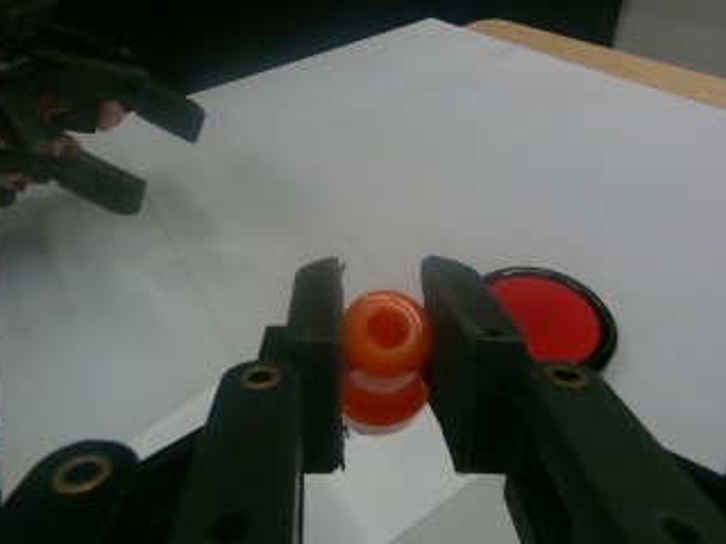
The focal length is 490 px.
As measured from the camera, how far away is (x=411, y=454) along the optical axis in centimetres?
19.6

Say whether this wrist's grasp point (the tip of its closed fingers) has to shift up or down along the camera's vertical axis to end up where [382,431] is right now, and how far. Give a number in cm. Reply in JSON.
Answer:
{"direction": "down", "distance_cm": 2.5}

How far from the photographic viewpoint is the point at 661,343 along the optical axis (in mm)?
226

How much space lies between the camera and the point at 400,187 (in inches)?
13.12

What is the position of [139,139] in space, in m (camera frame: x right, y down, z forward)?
(-0.193, -0.115, 0.415)

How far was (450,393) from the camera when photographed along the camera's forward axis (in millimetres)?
83

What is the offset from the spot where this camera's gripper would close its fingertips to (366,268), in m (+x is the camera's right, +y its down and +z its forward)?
(-0.002, -0.008, 0.165)

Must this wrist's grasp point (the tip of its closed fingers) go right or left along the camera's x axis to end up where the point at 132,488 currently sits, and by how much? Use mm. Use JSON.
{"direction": "left", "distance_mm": 30}

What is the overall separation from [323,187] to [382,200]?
4.5 cm

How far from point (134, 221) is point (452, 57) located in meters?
0.340

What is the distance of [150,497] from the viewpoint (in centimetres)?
6.1

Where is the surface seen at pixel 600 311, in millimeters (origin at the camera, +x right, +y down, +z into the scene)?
(106, 18, 225)

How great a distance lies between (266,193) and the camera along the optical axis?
340 mm

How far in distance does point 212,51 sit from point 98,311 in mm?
426

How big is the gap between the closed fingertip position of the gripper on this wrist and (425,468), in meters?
0.107

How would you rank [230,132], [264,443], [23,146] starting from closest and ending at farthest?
[264,443] → [23,146] → [230,132]

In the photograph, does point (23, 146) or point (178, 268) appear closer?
point (23, 146)

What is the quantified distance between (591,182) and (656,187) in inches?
1.48

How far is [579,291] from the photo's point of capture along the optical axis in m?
0.234

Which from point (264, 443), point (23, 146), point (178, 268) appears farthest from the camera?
point (178, 268)

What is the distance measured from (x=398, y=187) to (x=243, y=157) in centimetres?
12.8

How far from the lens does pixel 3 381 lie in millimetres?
236

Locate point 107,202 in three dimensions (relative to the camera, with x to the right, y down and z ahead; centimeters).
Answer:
(-12.5, -3.4, 23.5)

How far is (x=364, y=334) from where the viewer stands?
9.2 cm

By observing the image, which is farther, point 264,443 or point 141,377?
point 141,377

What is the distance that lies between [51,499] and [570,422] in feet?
0.199
